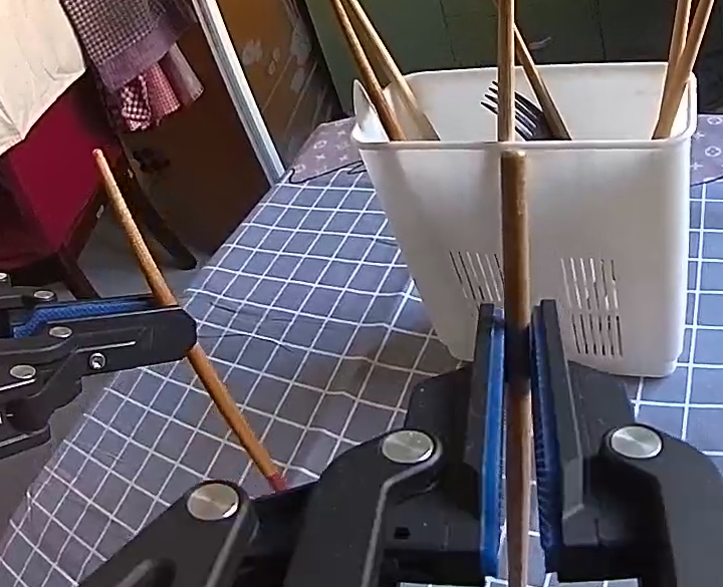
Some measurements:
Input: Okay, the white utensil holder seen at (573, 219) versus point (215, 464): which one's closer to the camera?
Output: the white utensil holder seen at (573, 219)
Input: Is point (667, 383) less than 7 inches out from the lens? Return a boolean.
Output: false
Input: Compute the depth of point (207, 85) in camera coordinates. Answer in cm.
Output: 134.8 centimeters
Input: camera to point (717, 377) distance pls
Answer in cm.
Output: 28.4 centimeters
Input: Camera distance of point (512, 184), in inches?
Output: 4.2 inches
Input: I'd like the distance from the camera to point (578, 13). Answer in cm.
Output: 161.5 centimeters
